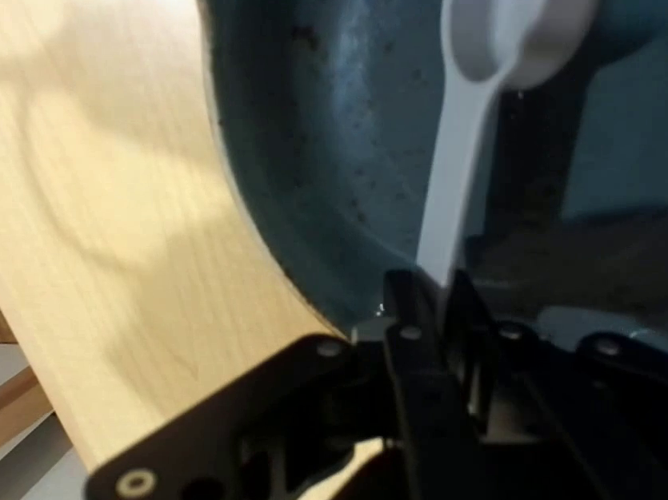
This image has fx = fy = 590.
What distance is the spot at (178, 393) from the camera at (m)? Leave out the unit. 0.294
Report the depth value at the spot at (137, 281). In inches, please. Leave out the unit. 10.5
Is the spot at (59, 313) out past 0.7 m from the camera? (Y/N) N
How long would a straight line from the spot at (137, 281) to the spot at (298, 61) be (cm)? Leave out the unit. 14.0
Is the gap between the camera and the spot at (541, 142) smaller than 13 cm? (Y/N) N
